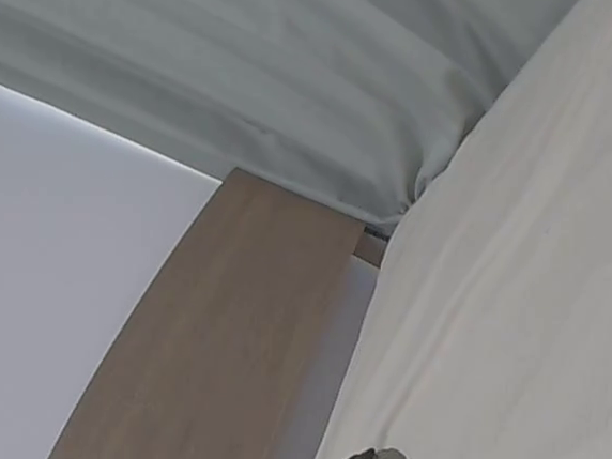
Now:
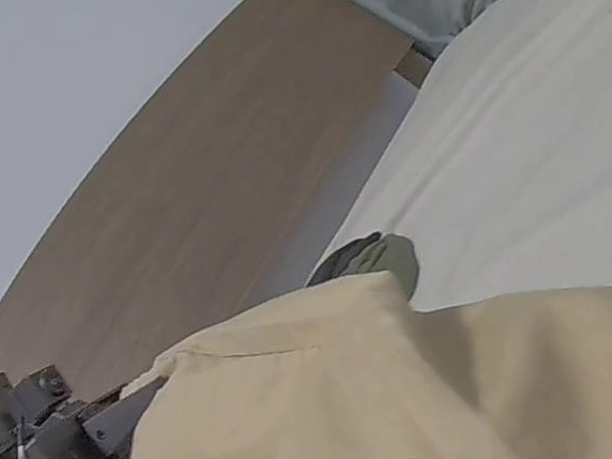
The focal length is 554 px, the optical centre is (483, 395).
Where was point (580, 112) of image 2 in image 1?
[541, 349]
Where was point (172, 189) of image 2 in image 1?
[162, 406]
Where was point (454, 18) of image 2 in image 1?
[398, 198]
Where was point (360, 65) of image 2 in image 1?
[320, 256]
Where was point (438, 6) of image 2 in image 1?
[382, 190]
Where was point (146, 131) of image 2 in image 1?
[129, 351]
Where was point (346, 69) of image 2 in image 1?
[307, 263]
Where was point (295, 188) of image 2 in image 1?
[278, 388]
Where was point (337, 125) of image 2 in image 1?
[308, 319]
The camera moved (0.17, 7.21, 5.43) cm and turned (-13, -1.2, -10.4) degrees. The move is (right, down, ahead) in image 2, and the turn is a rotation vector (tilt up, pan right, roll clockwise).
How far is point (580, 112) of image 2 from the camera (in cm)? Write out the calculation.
Same point in image 1: (541, 349)
Lens distortion: too large to triangulate
Depth by eye ≈ 34.9 cm
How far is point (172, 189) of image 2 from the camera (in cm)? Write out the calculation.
Same point in image 1: (162, 406)
Lens distortion: too large to triangulate
Depth by eye ≈ 93.9 cm
